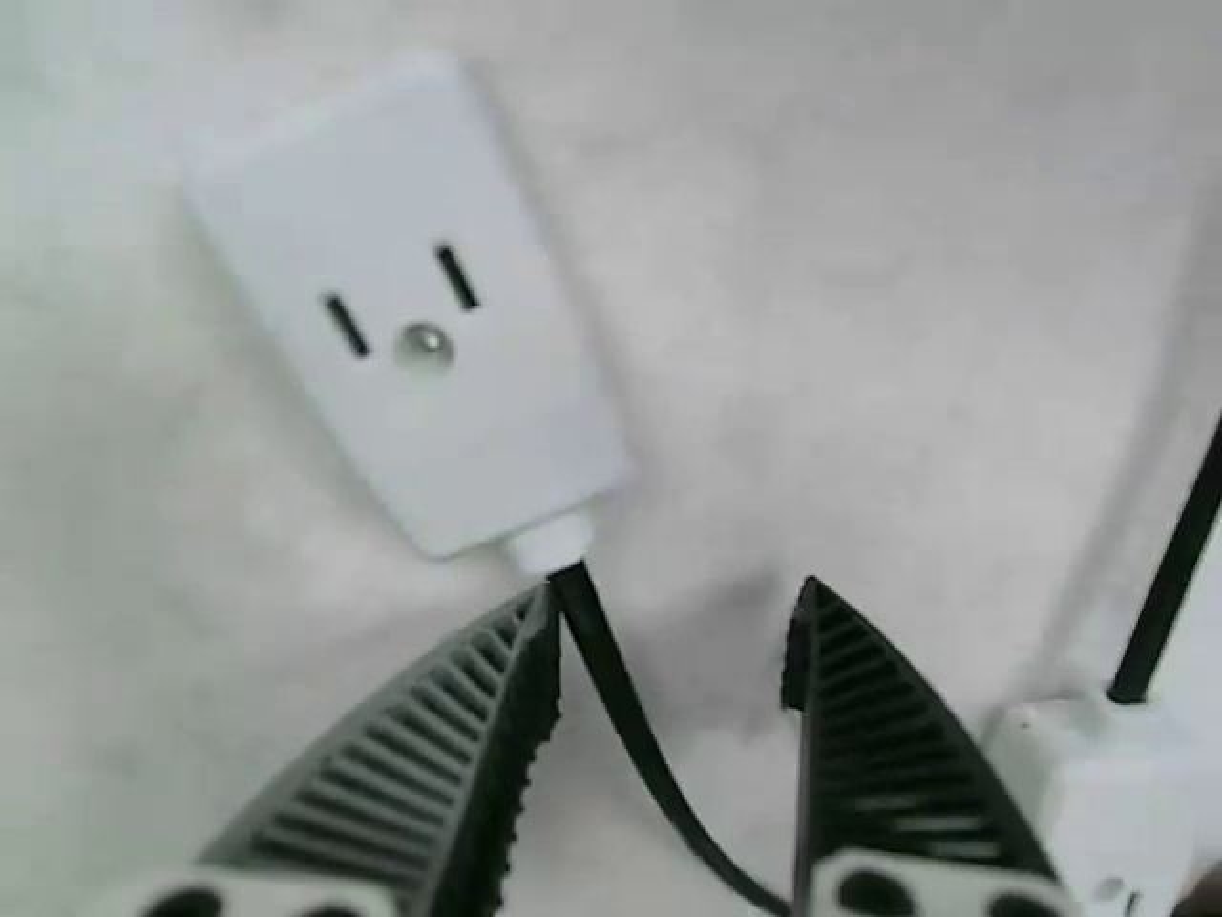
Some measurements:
1. Let me know the length of the outlet socket. [inches] No need to be exact. Leave out the unit.
2
2. How about the outlet socket, does it exceed 2.8 inches across? Return a boolean.
false
3. Where along the depth axis is the outlet socket, counting from the camera? [inches] No need to be exact. Leave out the unit.
4
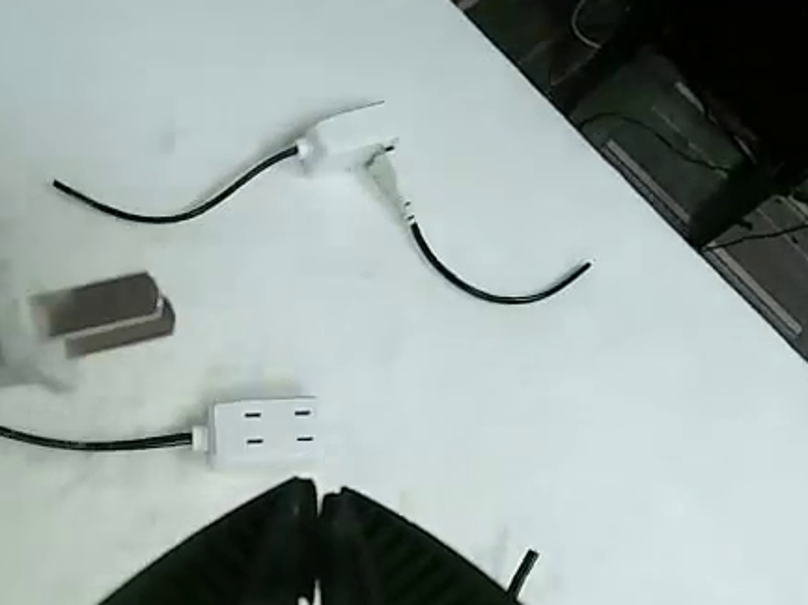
4. Let me know the length of the white outlet socket. [inches] No need to be exact. Leave out the unit.
2
5. How about the white outlet socket, does it exceed 0.7 inches across? Return a boolean.
true
6. Where along the depth axis is the white outlet socket, counting from the camera? [inches] No need to be exact. Leave out the unit.
15
